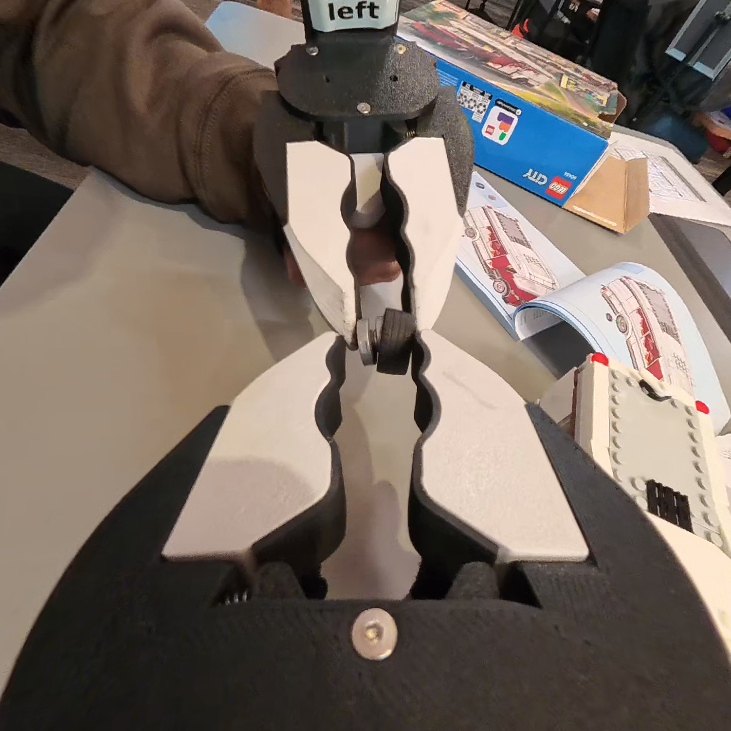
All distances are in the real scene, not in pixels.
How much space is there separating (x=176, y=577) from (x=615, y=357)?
272 mm

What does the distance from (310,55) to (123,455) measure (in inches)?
8.01

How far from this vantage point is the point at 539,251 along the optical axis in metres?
0.362

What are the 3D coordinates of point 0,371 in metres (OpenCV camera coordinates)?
(-0.176, 0.003, 0.199)

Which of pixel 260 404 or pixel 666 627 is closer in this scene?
pixel 666 627

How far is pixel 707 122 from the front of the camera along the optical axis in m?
1.681

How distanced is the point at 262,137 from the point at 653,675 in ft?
0.651

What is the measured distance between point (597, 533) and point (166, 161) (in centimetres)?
30.9

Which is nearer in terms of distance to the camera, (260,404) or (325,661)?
(325,661)

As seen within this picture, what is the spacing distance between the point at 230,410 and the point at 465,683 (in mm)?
71

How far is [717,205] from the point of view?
0.548m

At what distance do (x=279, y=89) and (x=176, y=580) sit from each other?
0.190m

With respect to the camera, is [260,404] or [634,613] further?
[260,404]

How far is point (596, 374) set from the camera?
0.186 metres

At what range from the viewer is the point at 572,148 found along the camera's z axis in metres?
0.386

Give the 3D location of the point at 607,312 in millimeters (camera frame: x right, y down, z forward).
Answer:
(170, -37, 265)

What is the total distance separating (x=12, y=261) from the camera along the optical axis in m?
0.324

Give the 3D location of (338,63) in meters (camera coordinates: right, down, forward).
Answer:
(-0.012, -0.137, 0.177)

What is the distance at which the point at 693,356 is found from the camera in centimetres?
28.7

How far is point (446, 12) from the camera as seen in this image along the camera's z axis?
480 mm

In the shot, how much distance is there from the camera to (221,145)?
0.251 m
